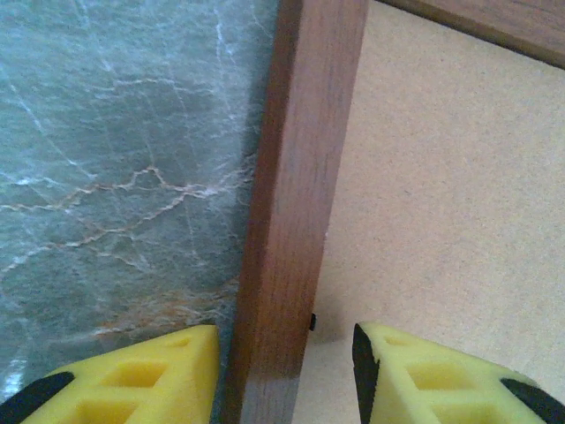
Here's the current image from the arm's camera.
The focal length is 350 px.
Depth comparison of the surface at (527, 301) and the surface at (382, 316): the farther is the surface at (527, 301).
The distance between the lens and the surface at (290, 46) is 7 cm.
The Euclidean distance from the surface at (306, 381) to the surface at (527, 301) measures 9 cm.
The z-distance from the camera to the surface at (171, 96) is 8 cm.
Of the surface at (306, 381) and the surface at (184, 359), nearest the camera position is the surface at (184, 359).
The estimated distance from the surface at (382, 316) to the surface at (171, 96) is 9 cm.
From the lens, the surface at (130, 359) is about 7 cm away.
